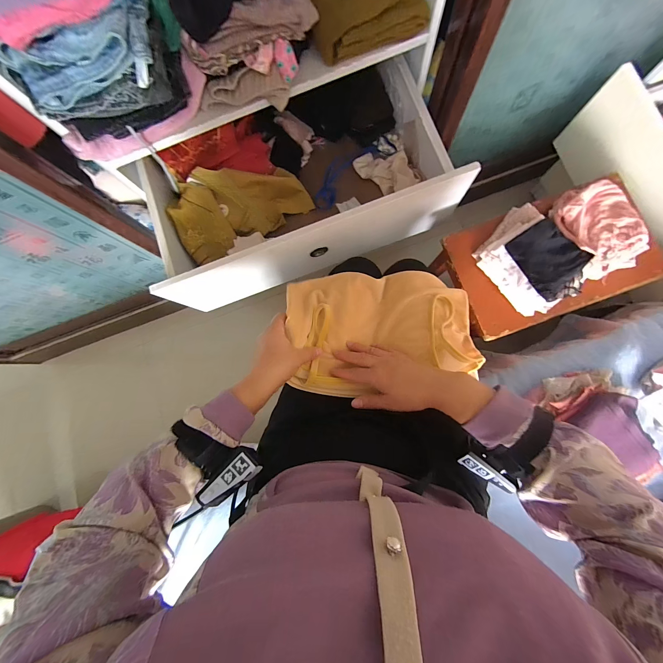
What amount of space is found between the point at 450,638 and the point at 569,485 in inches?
7.79

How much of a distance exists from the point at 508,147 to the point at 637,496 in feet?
2.72

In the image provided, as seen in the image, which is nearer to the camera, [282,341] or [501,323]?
[282,341]

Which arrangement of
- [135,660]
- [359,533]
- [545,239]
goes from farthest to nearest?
1. [545,239]
2. [359,533]
3. [135,660]

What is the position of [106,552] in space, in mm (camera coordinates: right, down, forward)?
(-190, 187, 237)

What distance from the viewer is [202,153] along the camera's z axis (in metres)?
0.60

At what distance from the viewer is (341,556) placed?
0.593 feet

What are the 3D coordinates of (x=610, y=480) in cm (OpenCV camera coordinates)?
(25.6, 13.7, 25.8)

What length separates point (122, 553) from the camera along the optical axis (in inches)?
9.22

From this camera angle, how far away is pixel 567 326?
60.2cm

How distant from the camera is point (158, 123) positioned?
1.590 ft

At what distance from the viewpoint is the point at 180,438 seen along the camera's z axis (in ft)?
1.00

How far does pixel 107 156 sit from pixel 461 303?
665 mm

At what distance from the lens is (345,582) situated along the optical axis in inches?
6.62

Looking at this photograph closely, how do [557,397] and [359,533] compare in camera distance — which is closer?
[359,533]

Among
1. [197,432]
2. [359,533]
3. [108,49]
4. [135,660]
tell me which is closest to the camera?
[135,660]

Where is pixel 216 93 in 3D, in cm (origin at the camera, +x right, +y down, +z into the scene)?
(-19.6, -40.5, 47.9)

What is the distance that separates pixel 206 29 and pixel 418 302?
497 millimetres

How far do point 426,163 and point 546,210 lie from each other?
0.805 feet

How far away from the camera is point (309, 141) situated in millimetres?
658

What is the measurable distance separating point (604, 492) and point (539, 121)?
32.48 inches

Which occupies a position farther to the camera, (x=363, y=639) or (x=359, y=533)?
(x=359, y=533)

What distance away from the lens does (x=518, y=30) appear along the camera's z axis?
45.1 cm
